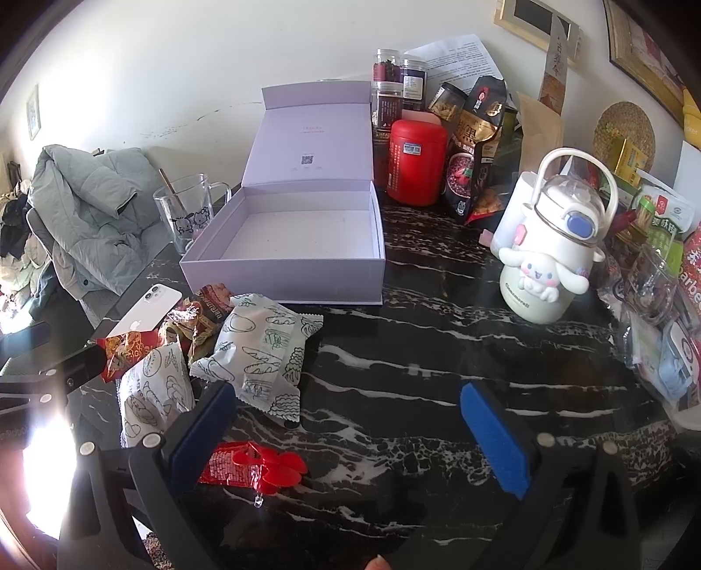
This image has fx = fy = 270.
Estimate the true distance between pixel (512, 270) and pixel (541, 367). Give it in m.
0.109 m.
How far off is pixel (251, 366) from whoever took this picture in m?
0.180 m.
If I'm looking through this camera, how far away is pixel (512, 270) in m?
0.251 m.
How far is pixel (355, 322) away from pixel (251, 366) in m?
0.121 m.
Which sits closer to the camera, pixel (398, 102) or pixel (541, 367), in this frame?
Pixel (541, 367).
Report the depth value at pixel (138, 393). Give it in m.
0.158 m.
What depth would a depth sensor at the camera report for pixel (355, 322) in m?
0.271 m.
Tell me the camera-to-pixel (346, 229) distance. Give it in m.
0.390 m.
